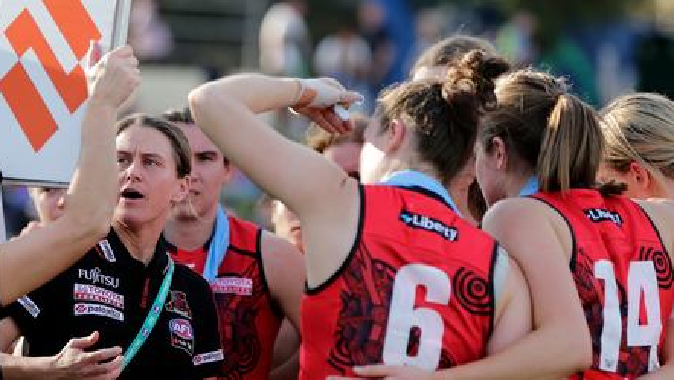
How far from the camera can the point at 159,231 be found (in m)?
10.7

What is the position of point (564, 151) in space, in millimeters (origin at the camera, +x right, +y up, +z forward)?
(680, 114, 9374)

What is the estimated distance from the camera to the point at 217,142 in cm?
861

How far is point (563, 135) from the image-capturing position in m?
9.37

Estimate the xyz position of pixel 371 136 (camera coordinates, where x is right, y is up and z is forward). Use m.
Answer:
(0.10, 0.16, 9.48)

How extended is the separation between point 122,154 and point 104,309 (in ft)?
3.28

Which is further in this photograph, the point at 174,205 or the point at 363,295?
the point at 174,205

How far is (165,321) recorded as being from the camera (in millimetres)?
10267

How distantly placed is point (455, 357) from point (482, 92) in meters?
1.09

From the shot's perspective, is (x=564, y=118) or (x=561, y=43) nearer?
(x=564, y=118)

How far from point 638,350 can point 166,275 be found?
5.81 feet

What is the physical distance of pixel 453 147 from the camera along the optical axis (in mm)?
9207

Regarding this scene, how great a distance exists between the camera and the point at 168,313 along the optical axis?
10298mm

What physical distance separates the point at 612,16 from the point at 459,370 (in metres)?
49.0

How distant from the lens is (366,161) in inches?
376

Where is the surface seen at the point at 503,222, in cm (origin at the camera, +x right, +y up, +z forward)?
(49, -9, 919)

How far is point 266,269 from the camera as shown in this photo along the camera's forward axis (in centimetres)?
1136

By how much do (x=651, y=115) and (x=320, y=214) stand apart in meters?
2.16

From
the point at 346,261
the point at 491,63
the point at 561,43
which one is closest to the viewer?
the point at 346,261

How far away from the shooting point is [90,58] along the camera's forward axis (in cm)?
952

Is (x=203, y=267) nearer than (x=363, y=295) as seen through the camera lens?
No

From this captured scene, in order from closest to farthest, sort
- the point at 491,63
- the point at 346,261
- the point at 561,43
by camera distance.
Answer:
1. the point at 346,261
2. the point at 491,63
3. the point at 561,43

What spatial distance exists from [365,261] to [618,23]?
4690 cm
